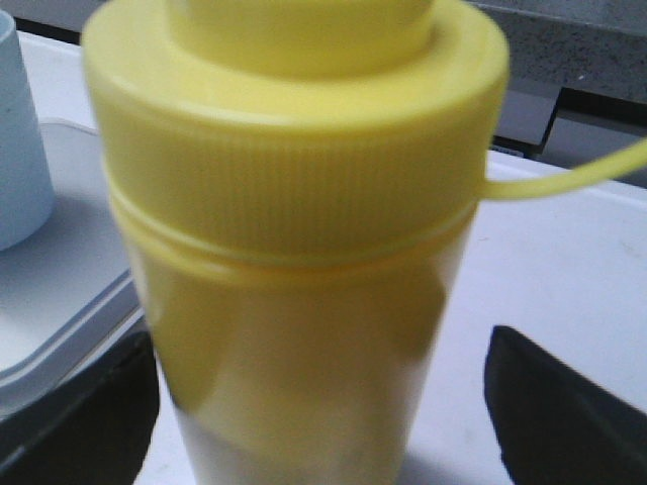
Image vertical correction to aim the jaws at the cup seen at [25, 182]: up
fingertip-to-bottle seen at [295, 143] lateral offset (centimetres; count right as positive): -0.6
the cup seen at [25, 182] ahead of fingertips along the gripper's pointing direction (centimetres): 9.9
the bottle seen at [295, 143] offset above or below gripper aim (wrist camera) (centimetres; positive means down): -6.0
the bottle seen at [295, 143] camera distance (centimetres): 5.9
L/R of the cup seen at [25, 182] w.r.t. gripper: left
